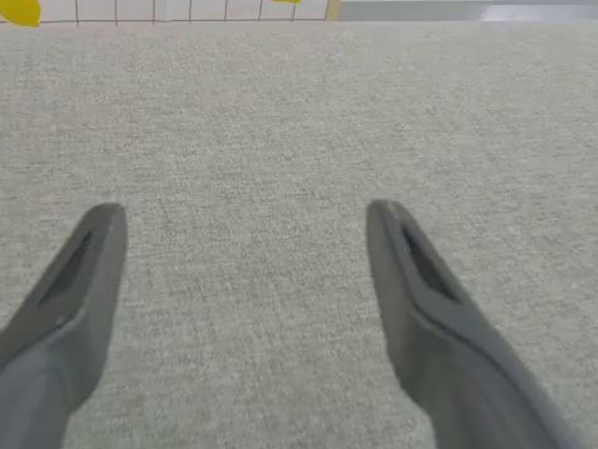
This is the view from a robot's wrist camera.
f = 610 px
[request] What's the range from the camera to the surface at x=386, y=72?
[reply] Approx. 28.0 cm
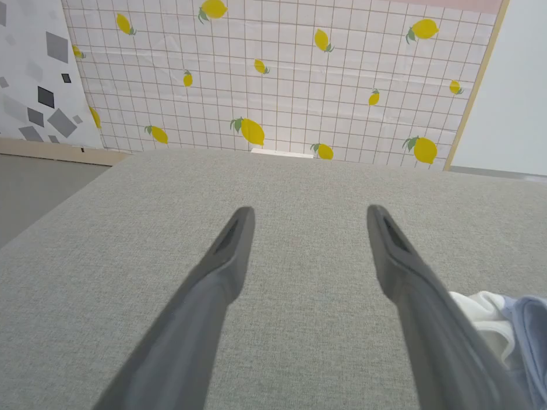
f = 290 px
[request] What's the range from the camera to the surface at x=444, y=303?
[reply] Approx. 7.8 cm
